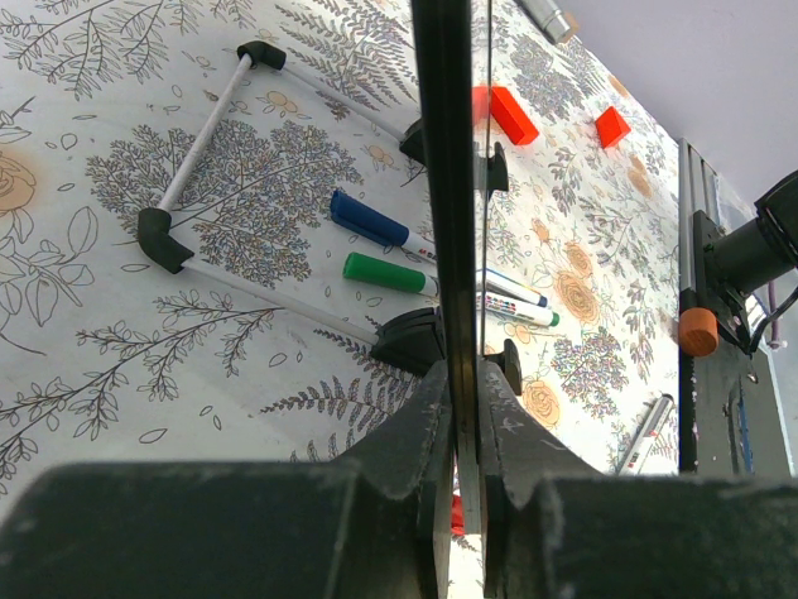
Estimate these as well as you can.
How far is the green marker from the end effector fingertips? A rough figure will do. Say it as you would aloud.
one hundred twenty-one millimetres
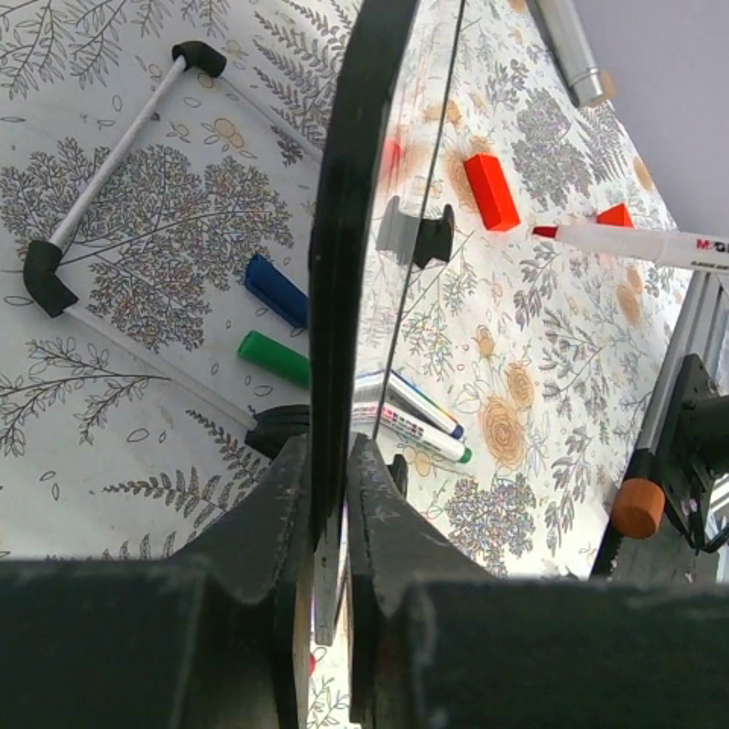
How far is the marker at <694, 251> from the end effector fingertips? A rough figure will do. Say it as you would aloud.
one hundred twenty millimetres
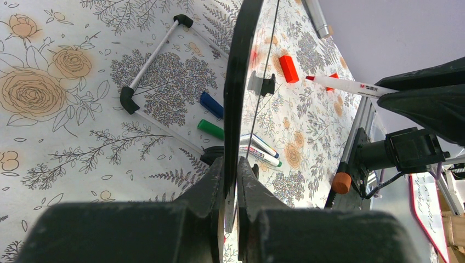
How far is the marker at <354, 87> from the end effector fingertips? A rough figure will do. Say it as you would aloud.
one hundred twenty-three millimetres
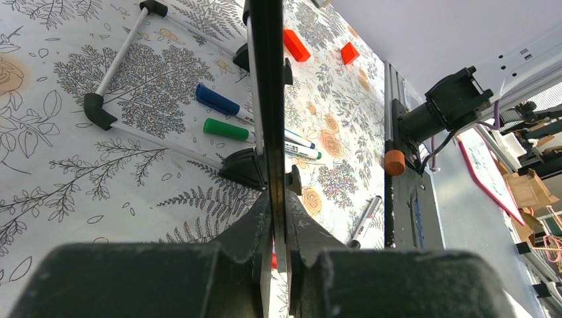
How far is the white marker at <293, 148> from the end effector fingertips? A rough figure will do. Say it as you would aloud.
one hundred fifty-two millimetres
